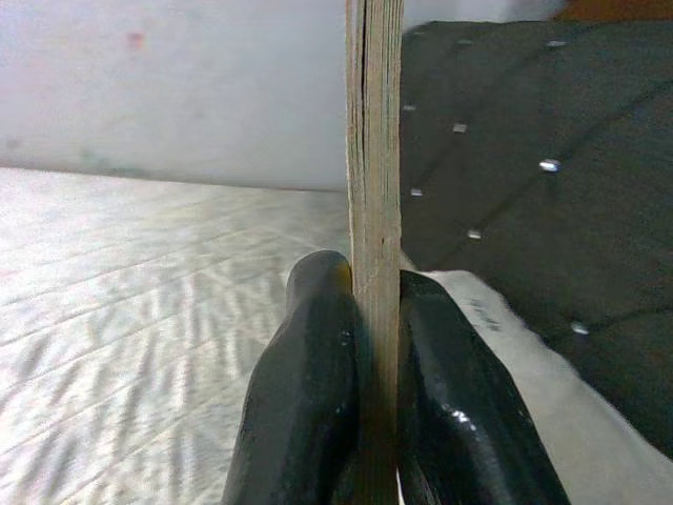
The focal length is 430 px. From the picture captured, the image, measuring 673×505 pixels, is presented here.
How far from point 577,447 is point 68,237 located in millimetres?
988

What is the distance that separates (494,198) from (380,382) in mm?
744

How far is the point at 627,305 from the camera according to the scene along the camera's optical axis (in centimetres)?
51.0

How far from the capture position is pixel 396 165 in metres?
0.08

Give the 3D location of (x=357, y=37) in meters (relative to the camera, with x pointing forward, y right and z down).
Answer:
(0.079, 0.003, -0.040)

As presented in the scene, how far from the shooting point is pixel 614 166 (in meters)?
0.54

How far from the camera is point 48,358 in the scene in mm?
611

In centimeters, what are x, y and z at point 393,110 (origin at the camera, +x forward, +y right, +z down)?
(8.0, 1.0, -2.6)

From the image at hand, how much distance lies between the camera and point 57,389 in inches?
22.17

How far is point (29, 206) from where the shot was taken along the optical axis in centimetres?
101.8

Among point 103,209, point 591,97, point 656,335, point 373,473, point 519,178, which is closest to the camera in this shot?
point 373,473

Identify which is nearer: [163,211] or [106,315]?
[106,315]

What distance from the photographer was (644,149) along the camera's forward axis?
500 mm

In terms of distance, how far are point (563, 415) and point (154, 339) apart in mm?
580

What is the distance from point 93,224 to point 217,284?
37.8 centimetres

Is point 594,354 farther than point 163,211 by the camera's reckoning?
No

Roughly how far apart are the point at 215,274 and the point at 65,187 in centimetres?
59.8

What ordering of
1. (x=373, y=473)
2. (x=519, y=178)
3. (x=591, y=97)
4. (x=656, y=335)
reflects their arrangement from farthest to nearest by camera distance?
(x=519, y=178) > (x=591, y=97) > (x=656, y=335) > (x=373, y=473)

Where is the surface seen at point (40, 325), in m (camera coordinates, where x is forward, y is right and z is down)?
(0.667, -0.469, 0.116)

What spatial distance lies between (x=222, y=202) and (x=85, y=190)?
1.181 ft

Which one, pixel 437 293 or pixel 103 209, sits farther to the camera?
pixel 103 209

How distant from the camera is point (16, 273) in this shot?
77.8cm

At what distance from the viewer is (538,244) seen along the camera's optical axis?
0.65 meters
